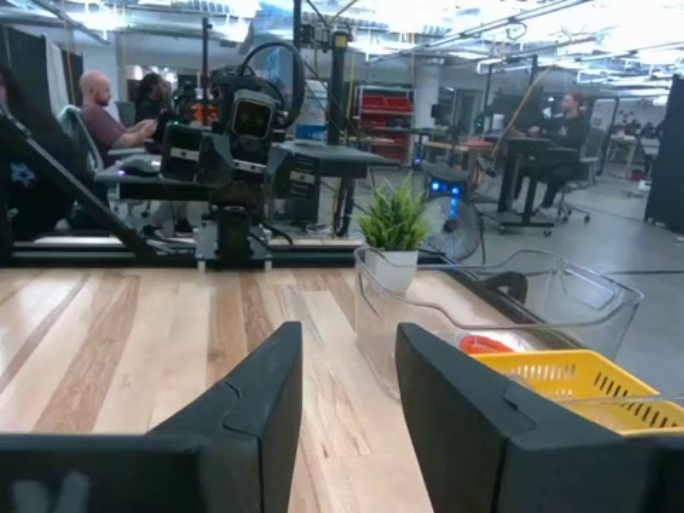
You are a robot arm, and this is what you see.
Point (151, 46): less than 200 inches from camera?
yes
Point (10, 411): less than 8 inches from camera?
no
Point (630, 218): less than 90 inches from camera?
no
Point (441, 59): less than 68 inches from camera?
no
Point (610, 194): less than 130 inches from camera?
no
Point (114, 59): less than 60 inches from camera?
no
